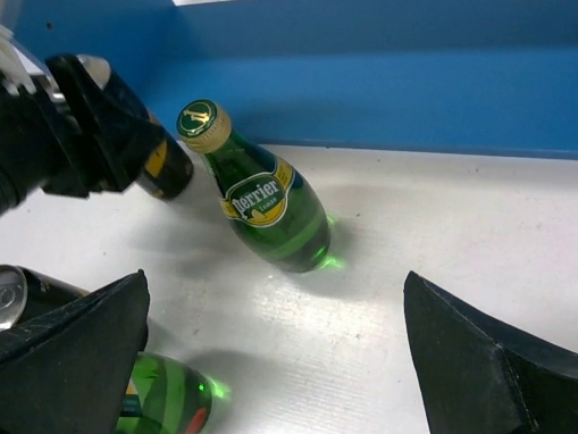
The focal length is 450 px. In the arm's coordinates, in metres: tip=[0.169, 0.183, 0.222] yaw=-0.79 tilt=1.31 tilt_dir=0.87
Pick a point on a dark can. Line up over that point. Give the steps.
Dark can: at (9, 295)
Spot straight below the gripper: (382, 368)
Offset right in the picture ≈ -0.216 m
Offset up in the picture ≈ 0.035 m
Picture right, in the arm's axes = (cos(yaw), sin(yaw)) = (cos(-0.79), sin(-0.79)) = (0.704, -0.710)
Picture up, in the arm's axes = (-sin(yaw), cos(yaw)) = (0.710, 0.704)
Move = offset right × picture right + offset up × picture up = -0.216 × (0.704, -0.710) + 0.035 × (0.710, 0.704) = (-0.127, 0.178) m
Goal = tip + move = (0.169, 0.183) + (-0.127, 0.178) = (0.042, 0.361) m
Distance to move = √((-0.127)² + 0.178²) = 0.219 m
Lined up before the move (within 0.02 m)? 0.219 ≥ 0.02, so no
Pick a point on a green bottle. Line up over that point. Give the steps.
Green bottle: at (271, 206)
Spot straight below the gripper: (382, 368)
Offset right in the picture ≈ -0.046 m
Offset up in the picture ≈ 0.091 m
Picture right, in the arm's axes = (cos(yaw), sin(yaw)) = (cos(-0.79), sin(-0.79)) = (0.704, -0.710)
Picture up, in the arm's axes = (-sin(yaw), cos(yaw)) = (0.710, 0.704)
Move = offset right × picture right + offset up × picture up = -0.046 × (0.704, -0.710) + 0.091 × (0.710, 0.704) = (0.032, 0.097) m
Goal = tip + move = (0.169, 0.183) + (0.032, 0.097) = (0.201, 0.280) m
Distance to move = √(0.032² + 0.097²) = 0.102 m
Lined up before the move (within 0.02 m)? 0.102 ≥ 0.02, so no
